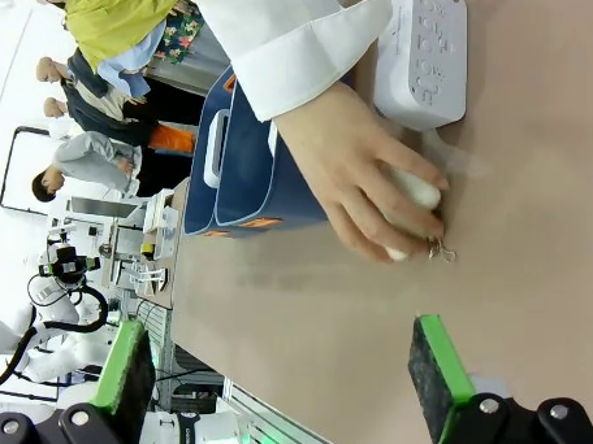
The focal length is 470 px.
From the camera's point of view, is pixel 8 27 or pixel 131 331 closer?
pixel 131 331

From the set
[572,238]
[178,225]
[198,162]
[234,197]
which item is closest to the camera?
[572,238]

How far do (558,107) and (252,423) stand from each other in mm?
936

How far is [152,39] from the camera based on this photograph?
189.0 centimetres

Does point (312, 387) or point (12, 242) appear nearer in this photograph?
point (312, 387)

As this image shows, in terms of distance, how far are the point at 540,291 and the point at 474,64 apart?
0.211 metres

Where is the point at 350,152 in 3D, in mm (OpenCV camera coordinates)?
(42, -55, 367)

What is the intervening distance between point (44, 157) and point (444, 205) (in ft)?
17.818

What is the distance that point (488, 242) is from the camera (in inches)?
13.51

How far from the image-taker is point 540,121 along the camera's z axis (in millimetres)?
312

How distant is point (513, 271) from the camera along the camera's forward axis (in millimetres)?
316

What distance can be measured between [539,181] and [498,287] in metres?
0.084

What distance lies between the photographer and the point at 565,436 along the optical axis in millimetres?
82

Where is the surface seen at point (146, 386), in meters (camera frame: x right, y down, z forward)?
(-0.044, 0.048, 0.127)

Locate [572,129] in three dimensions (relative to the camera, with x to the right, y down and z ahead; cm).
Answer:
(19.1, -6.3, 28.3)

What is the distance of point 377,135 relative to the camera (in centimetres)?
36.6

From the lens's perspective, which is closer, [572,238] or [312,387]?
[572,238]

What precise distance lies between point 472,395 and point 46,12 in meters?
6.261

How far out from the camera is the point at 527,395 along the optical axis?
28.2 cm

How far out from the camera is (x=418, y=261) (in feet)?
1.355

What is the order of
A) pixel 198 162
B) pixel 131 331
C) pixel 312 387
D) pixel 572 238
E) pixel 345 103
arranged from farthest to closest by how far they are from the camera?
pixel 198 162
pixel 312 387
pixel 345 103
pixel 572 238
pixel 131 331

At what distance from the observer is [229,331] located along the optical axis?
32.14 inches

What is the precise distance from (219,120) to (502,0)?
21.72 inches
